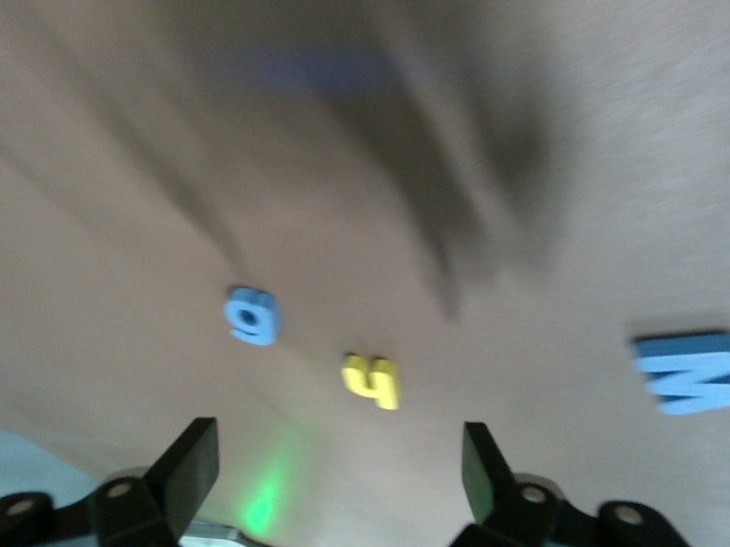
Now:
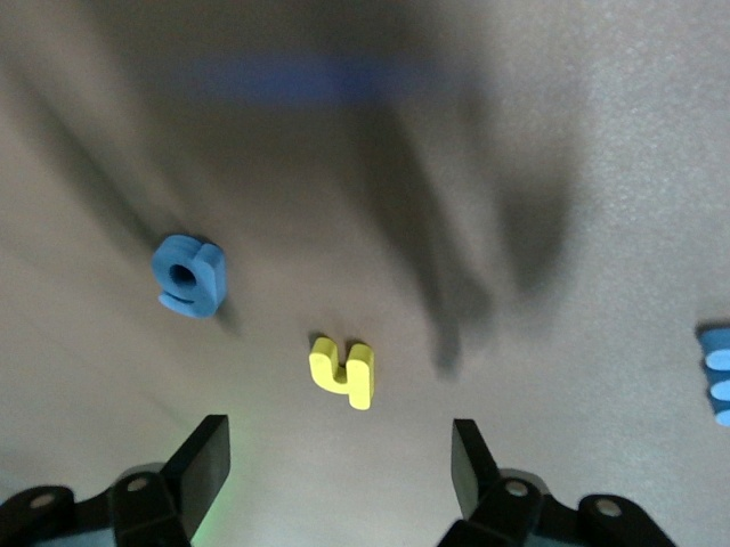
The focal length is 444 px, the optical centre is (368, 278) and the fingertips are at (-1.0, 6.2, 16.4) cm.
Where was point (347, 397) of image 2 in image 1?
[378, 400]
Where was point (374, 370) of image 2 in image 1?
[397, 379]
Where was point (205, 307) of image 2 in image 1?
[267, 337]
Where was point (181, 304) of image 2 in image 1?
[250, 336]
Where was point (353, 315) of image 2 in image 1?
[375, 338]
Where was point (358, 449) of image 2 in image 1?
[394, 442]
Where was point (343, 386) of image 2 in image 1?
[374, 392]
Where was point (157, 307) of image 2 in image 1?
[232, 337]
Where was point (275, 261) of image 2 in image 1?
[313, 303]
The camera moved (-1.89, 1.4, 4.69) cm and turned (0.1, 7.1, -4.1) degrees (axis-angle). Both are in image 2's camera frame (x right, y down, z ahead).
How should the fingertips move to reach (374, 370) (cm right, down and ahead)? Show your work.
Same point in image 1: (397, 379)
Lens distortion: small
Corrected for the turn = (397, 379) rotated by (-0.1, -7.1, 4.1) degrees = (335, 380)
Parallax in x = 335 − 374 = -39 px
Pixels from centre = 335 − 368 = -33 px
Depth = (focal length × move right − pixels from centre × move ahead) / parallax = (444 × (-1.89) − (-33) × 4.69) / (-39) = (-839.16 − (-154.77)) / (-39) = -684.39 / (-39) = 17.5 cm
Right of the camera = (x − centre x) × depth / focal length = (374 − 368) × 17.5 / 444 = 0.2 cm
Down from the camera = (y − centre y) × depth / focal length = (370 − 278) × 17.5 / 444 = 3.6 cm
Offset = (right, down, depth) − fingertips = (0.2, 3.6, 17.5) − (-1.0, 6.2, 16.4) = (1.2, -2.6, 1.1) cm
Is that point where the fingertips would close? no
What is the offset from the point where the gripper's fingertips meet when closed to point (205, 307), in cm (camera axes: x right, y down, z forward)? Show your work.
Same point in image 1: (267, 337)
Lens distortion: small
Corrected for the turn = (267, 337) rotated by (-0.1, -7.1, 4.1) degrees = (203, 330)
Parallax in y = 330 − 307 = 23 px
Pixels from centre = 330 − 278 = 52 px
Depth = (focal length × move down − pixels from centre × move ahead) / parallax = (444 × 1.4 − 52 × 4.69) / 23 = (621.6 − 243.88) / 23 = 377.72 / 23 = 16.4 cm
Right of the camera = (x − centre x) × depth / focal length = (205 − 368) × 16.4 / 444 = -6.0 cm
Down from the camera = (y − centre y) × depth / focal length = (307 − 278) × 16.4 / 444 = 1.1 cm
Offset = (right, down, depth) − fingertips = (-6.0, 1.1, 16.4) − (-1.0, 6.2, 16.4) = (-5.0, -5.1, 0.0) cm
Is that point where the fingertips would close? no
